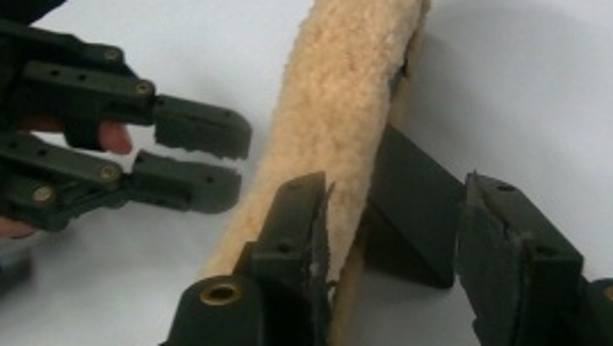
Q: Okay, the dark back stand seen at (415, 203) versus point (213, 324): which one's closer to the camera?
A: Point (213, 324).
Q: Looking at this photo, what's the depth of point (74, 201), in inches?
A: 7.2in.
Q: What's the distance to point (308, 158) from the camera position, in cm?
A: 12.1cm.
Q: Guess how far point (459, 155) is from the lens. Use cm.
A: 25.0cm.
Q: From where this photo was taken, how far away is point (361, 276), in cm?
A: 23.1cm.
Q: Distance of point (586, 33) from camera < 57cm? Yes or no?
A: Yes.
